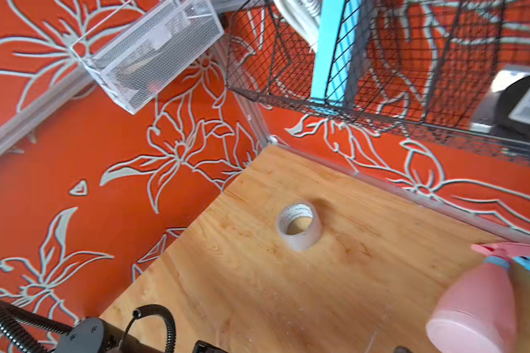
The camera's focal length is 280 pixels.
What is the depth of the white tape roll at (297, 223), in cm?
61.5
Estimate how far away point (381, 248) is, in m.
0.521
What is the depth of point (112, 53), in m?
0.578
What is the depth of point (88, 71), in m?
0.573
